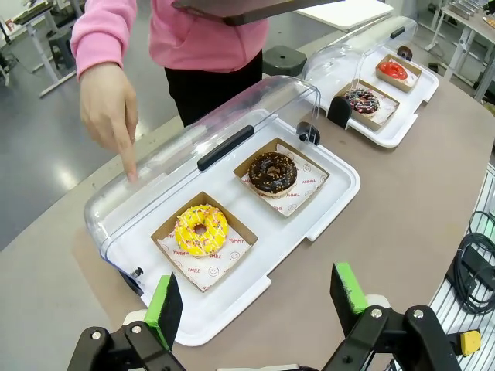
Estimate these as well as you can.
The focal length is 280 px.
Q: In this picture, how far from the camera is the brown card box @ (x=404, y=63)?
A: Looks like 75.7 centimetres.
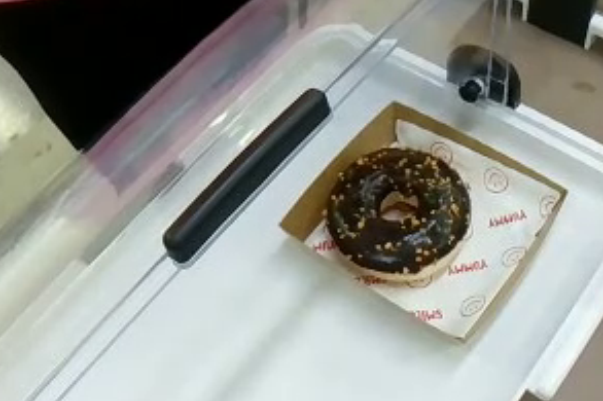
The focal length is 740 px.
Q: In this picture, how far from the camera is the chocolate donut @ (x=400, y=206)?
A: Looks like 48.2 centimetres.
